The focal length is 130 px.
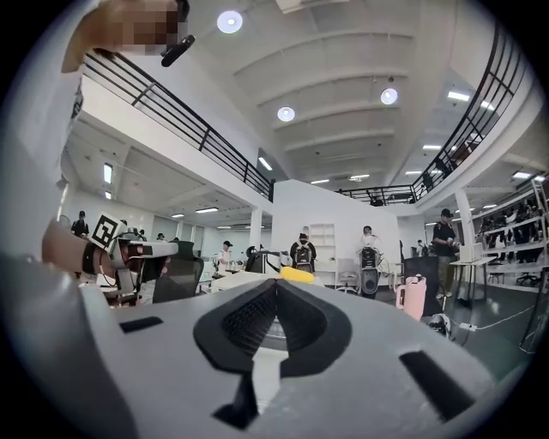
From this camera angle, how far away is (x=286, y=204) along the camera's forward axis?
4644 mm

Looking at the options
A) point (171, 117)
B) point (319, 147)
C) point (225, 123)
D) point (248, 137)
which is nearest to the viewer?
point (171, 117)

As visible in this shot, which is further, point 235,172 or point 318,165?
point 318,165

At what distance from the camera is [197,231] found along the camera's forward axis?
22.548ft

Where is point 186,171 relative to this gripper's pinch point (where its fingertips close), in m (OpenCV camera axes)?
(-1.633, -0.848, 1.944)

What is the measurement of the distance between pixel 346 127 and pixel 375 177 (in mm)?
4652

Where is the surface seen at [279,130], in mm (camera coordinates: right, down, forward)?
(203, -3972, 5521)

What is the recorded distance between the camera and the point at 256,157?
190.05 inches

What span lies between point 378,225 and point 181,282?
449.7cm

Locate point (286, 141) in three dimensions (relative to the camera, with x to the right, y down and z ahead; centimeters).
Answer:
(62.2, -374.3, 616.3)

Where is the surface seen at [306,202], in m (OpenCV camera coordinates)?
(1.075, -0.376, 4.273)

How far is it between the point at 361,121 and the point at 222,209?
23.694 feet

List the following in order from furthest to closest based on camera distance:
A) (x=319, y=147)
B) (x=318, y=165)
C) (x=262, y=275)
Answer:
(x=318, y=165) > (x=319, y=147) > (x=262, y=275)

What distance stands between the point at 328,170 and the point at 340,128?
3.106 metres

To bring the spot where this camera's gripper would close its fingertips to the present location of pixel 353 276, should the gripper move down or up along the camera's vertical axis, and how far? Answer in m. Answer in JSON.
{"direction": "down", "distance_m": 1.585}

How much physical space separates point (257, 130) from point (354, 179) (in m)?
7.016

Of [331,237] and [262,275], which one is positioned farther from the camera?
[331,237]

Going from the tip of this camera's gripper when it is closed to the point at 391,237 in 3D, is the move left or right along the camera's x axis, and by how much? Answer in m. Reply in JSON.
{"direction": "right", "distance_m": 3.375}

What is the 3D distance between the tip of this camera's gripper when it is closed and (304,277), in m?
0.417

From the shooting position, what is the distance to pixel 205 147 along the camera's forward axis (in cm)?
251.2

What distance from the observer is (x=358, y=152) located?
5.891m

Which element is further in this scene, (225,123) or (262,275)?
(225,123)

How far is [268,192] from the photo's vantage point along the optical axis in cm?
517.5

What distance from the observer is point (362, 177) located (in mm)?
7606

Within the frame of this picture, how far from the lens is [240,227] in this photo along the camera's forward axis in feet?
24.277

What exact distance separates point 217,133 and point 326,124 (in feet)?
15.670

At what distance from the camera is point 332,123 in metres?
4.793
